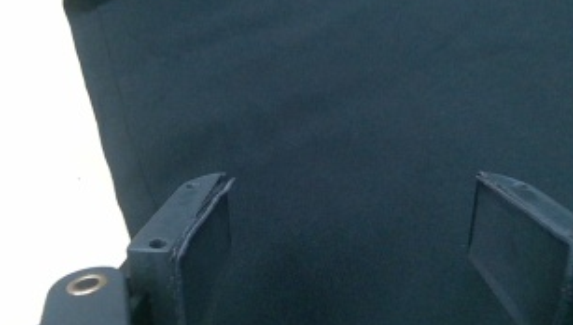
Tell me the distance from the camera to the spot at pixel column 228, row 32. Report lengths in cm. No need to be exact. Just the number.
19

How far is it from the spot at pixel column 340, row 40 over to the spot at pixel column 32, row 174 (cm)? No need to be exact. Just the number.
14

Along the viewing direction, how far away is the spot at pixel column 32, row 174 (cm)? No need to be exact. Just the number.
16

From the camera, how far is the spot at pixel column 321, row 303 (cm)? No need to be exact. Just the number.
13

